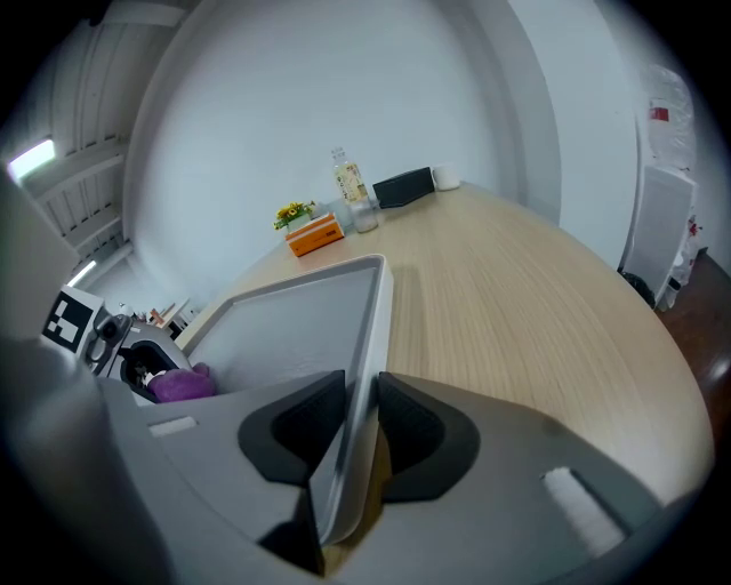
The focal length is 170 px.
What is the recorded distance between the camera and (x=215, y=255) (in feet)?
4.08

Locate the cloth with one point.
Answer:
(177, 384)

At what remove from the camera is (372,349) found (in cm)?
12.0

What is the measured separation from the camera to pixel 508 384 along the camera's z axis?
8.3cm

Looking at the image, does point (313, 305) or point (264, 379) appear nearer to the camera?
point (264, 379)

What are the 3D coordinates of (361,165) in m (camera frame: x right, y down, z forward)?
(-0.019, -0.580, 0.698)

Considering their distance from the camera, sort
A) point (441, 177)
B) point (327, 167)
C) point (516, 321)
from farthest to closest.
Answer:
point (327, 167) > point (441, 177) > point (516, 321)

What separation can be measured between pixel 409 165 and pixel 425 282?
731mm

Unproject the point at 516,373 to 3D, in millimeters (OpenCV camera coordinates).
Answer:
(100, 55, 86)

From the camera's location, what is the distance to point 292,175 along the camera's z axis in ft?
2.54

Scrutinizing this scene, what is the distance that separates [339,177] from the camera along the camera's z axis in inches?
14.28

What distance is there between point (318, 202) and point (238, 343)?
85.4cm

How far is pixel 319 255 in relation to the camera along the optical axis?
1.419ft

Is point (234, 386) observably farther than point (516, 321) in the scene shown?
Yes

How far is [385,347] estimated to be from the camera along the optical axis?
0.14 m

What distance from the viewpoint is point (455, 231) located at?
0.897 ft

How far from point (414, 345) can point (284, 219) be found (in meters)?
0.88

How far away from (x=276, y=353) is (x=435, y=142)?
89.9 centimetres
